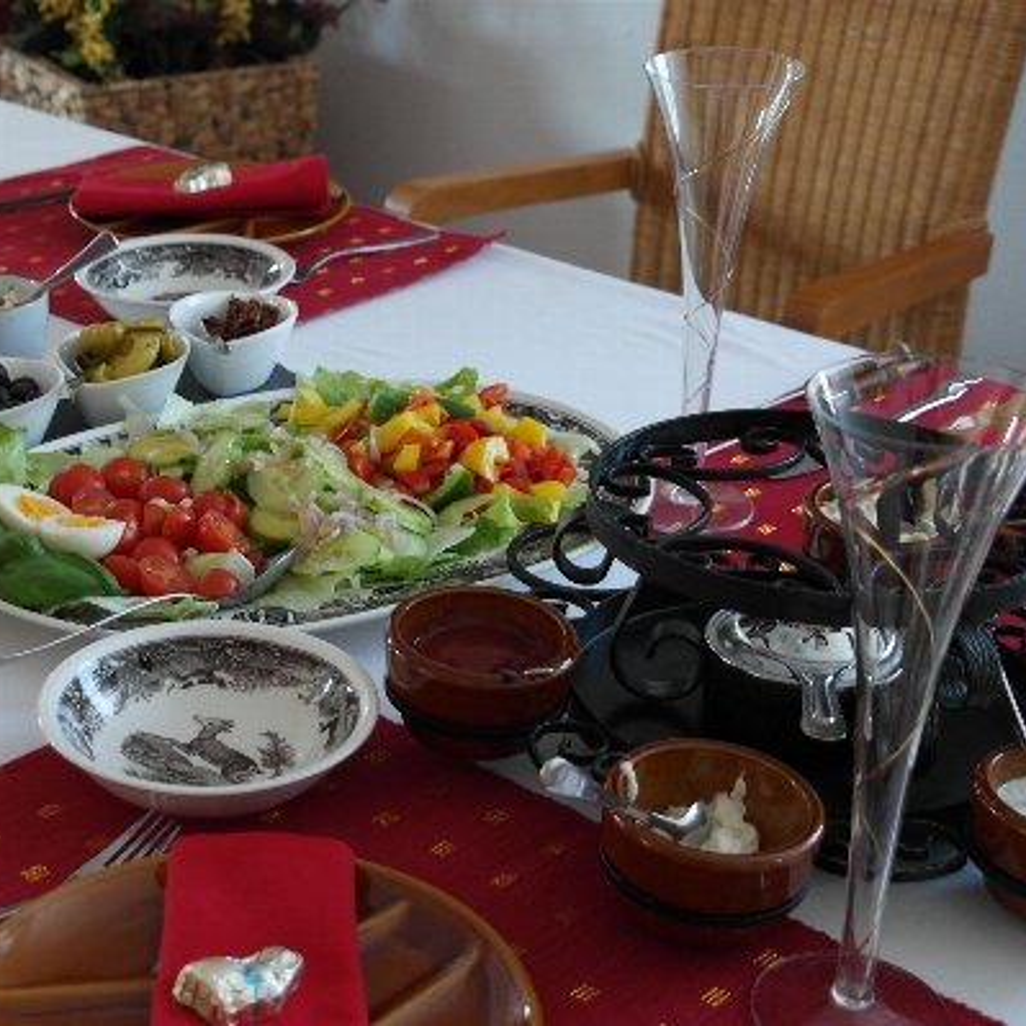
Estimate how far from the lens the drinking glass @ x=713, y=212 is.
The camera's distance to the drinking glass @ x=713, y=212 comes out to 1.43 m.

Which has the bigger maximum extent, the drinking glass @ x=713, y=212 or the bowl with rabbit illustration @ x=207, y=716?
Of the drinking glass @ x=713, y=212 and the bowl with rabbit illustration @ x=207, y=716, the object with the longer maximum extent is the drinking glass.

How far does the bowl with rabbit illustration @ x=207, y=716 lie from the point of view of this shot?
From the lens, the bowl with rabbit illustration @ x=207, y=716 is about 1.26 m away.

